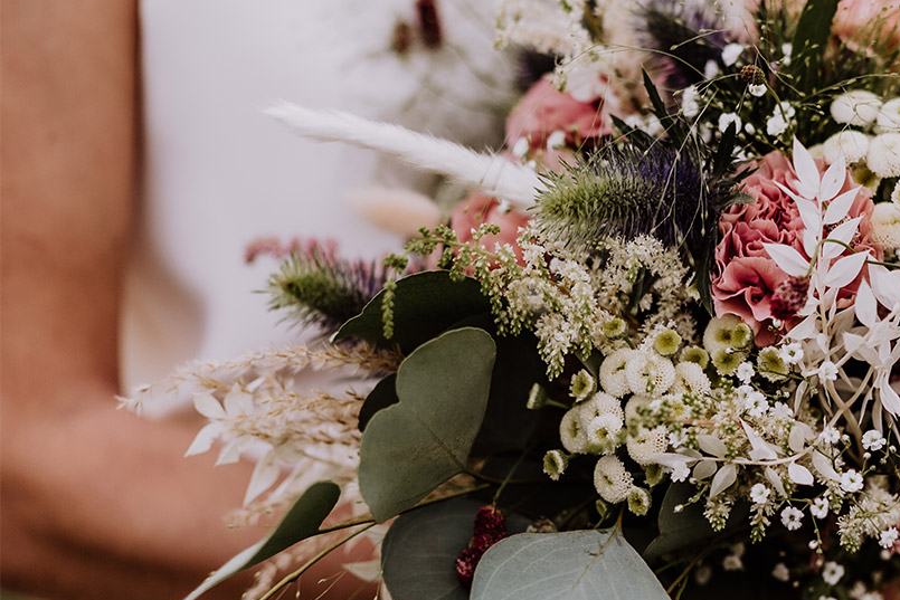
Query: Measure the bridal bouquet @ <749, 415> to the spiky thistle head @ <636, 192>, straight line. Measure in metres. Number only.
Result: 0.09
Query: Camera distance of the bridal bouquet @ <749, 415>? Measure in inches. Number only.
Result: 28
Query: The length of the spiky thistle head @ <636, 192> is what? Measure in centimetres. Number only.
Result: 7
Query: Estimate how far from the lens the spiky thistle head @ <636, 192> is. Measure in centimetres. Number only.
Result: 74
